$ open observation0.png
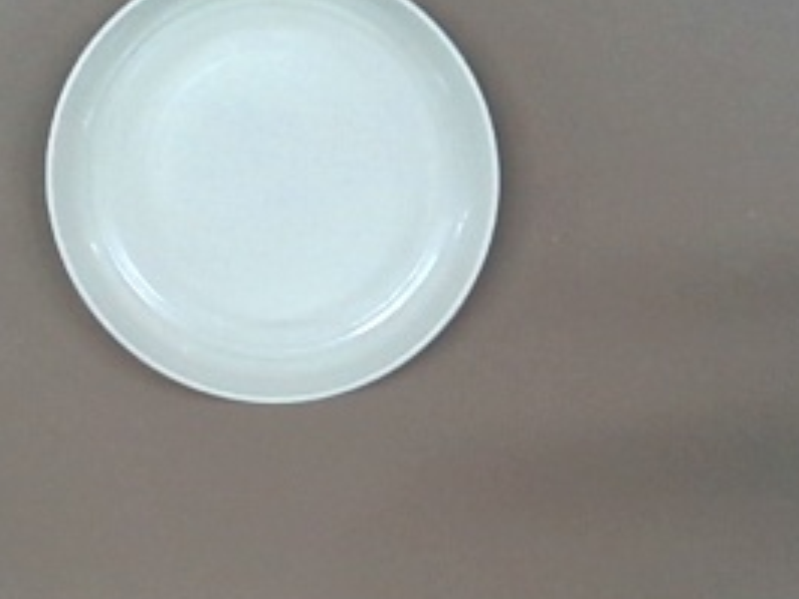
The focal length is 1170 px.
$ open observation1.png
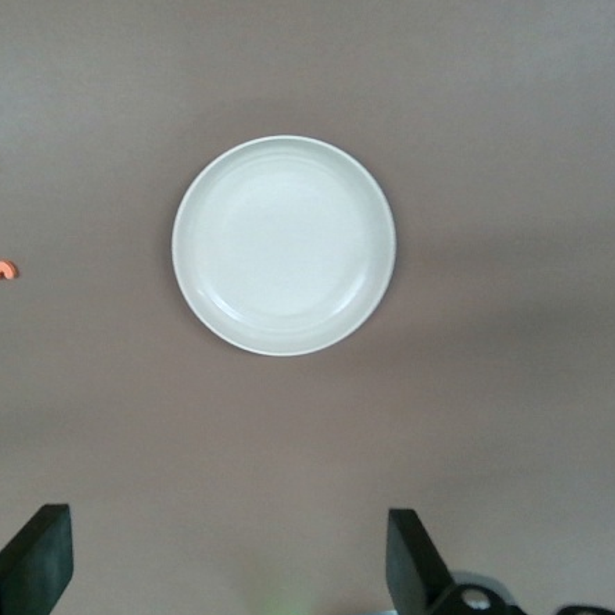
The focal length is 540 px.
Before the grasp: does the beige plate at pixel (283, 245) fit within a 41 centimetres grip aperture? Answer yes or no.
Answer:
Yes.
